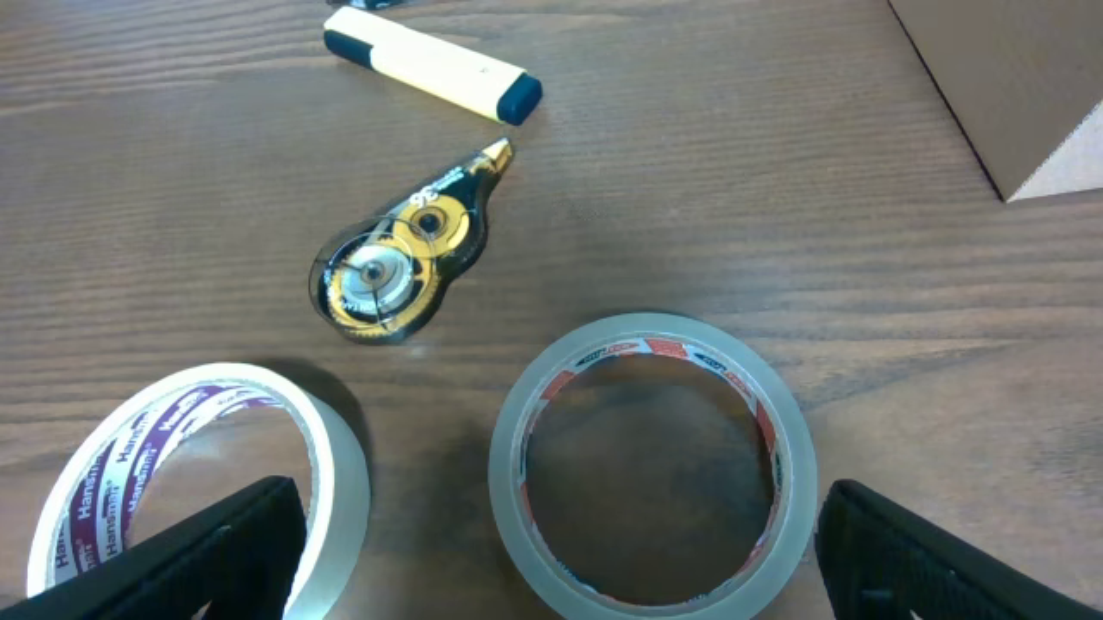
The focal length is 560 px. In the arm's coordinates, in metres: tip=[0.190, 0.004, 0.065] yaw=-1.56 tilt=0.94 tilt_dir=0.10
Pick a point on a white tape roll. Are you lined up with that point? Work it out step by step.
White tape roll: at (629, 334)
Going straight down, the gripper lands at: (583, 548)
Offset right in the picture ≈ 0.017 m
Offset up in the picture ≈ 0.063 m
Picture right, in the arm's axes = (cos(yaw), sin(yaw)) = (cos(-1.56), sin(-1.56)) = (0.011, -1.000)
Picture up, in the arm's axes = (-sin(yaw), cos(yaw)) = (1.000, 0.011)
Move = offset right × picture right + offset up × picture up = 0.017 × (0.011, -1.000) + 0.063 × (1.000, 0.011) = (0.063, -0.016) m
Goal = tip + move = (0.190, 0.004) + (0.063, -0.016) = (0.253, -0.012) m
Length of the move = √(0.063² + (-0.016)²) = 0.065 m
Lined up (within 0.02 m)? 0.065 ≥ 0.02, so no
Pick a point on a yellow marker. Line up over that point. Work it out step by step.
Yellow marker: at (479, 83)
Going straight down, the gripper lands at: (583, 548)
Offset right in the picture ≈ -0.041 m
Offset up in the picture ≈ 0.183 m
Picture right, in the arm's axes = (cos(yaw), sin(yaw)) = (cos(-1.56), sin(-1.56)) = (0.011, -1.000)
Picture up, in the arm's axes = (-sin(yaw), cos(yaw)) = (1.000, 0.011)
Move = offset right × picture right + offset up × picture up = -0.041 × (0.011, -1.000) + 0.183 × (1.000, 0.011) = (0.183, 0.043) m
Goal = tip + move = (0.190, 0.004) + (0.183, 0.043) = (0.373, 0.047) m
Length of the move = √(0.183² + 0.043²) = 0.188 m
Lined up before the move (within 0.02 m)? 0.188 ≥ 0.02, so no
